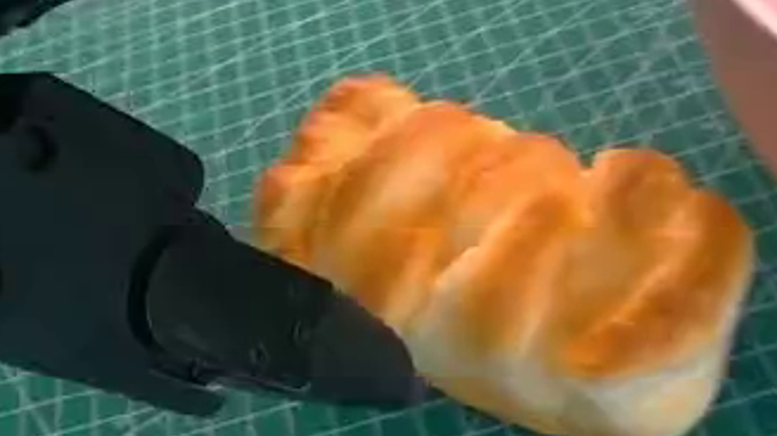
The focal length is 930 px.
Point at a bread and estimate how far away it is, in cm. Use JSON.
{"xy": [562, 292], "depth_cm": 17.7}
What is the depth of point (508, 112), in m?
0.267
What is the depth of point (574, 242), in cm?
18.1
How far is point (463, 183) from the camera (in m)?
0.190
